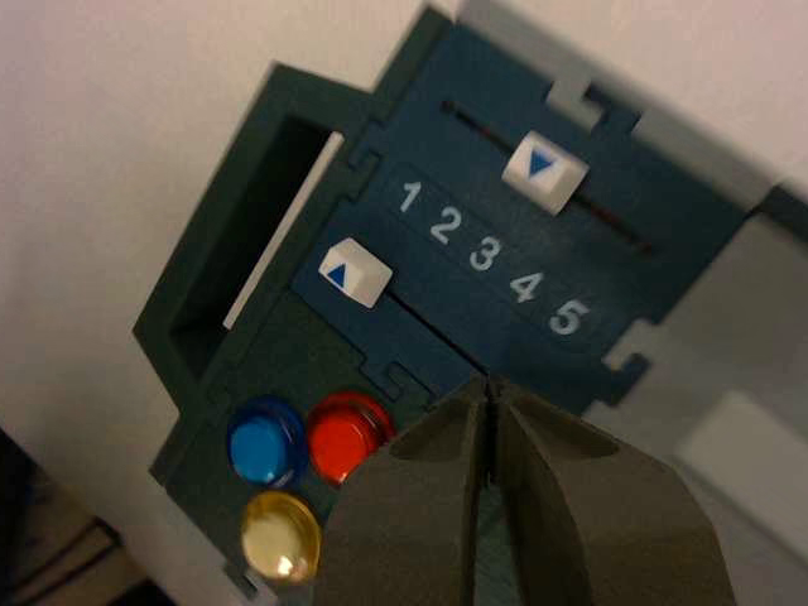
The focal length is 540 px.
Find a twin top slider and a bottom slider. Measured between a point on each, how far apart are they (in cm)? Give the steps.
Twin top slider: at (544, 173), depth ~ 13.4 cm
Bottom slider: at (356, 273), depth ~ 15.4 cm
Difference in the image plane ~ 5.6 cm
Depth difference = 15.4 - 13.4 = 2.0 cm
Straight-line distance = sqrt(difference in the image plane**2 + depth difference**2) = sqrt(5.6**2 + 2.0**2) = 5.9 cm
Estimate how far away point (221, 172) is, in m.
0.185
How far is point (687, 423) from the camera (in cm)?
14.2
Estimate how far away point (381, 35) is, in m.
0.254
